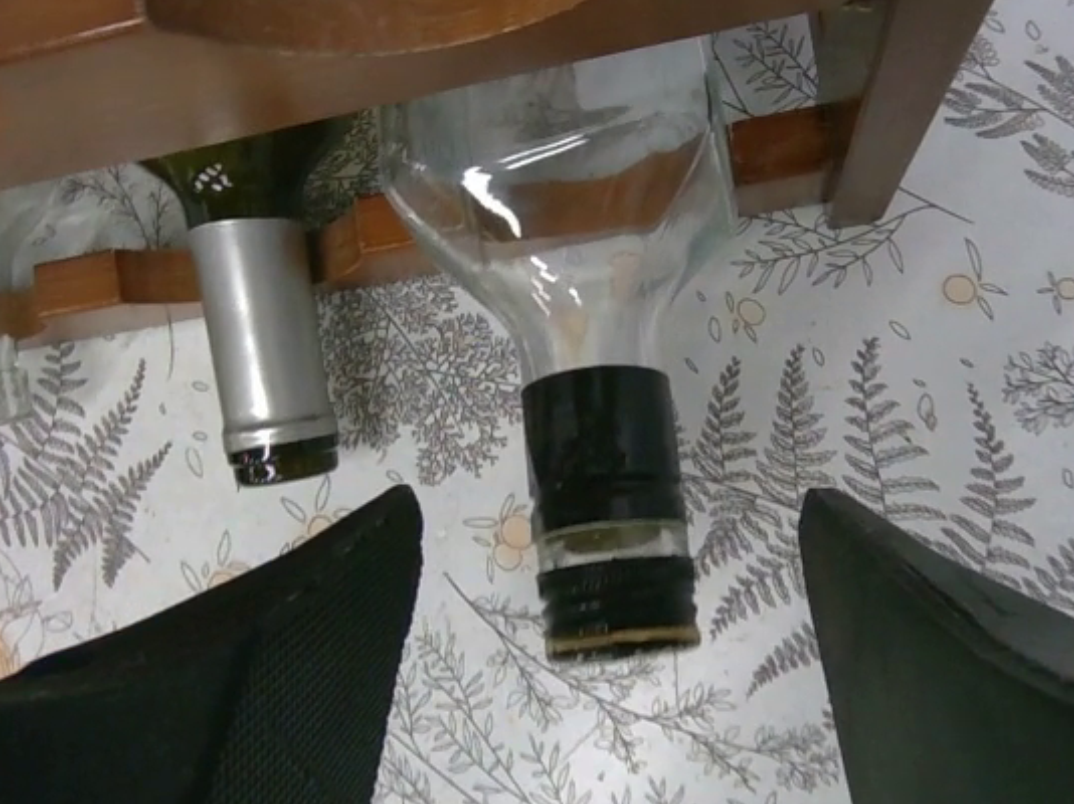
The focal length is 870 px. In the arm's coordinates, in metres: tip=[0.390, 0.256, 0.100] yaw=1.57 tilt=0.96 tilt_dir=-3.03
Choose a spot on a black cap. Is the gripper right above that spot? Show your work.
Black cap: at (304, 459)
Going straight down, the gripper lands at: (616, 505)
Offset right in the image ≈ -0.093 m
Offset up in the image ≈ 0.010 m
Image right, in the arm's axes = (cos(yaw), sin(yaw)) = (cos(1.57), sin(1.57)) = (0.001, 1.000)
Image up, in the arm's axes = (-sin(yaw), cos(yaw)) = (-1.000, 0.001)
Move = offset right · image right + offset up · image up = -0.093 · (0.001, 1.000) + 0.010 · (-1.000, 0.001) = (-0.010, -0.093) m
New position = tip + move = (0.390, 0.256) + (-0.010, -0.093) = (0.380, 0.163) m
Length of the move = √((-0.010)² + (-0.093)²) = 0.094 m
Lined up (within 0.02 m)? 0.094 ≥ 0.02, so no
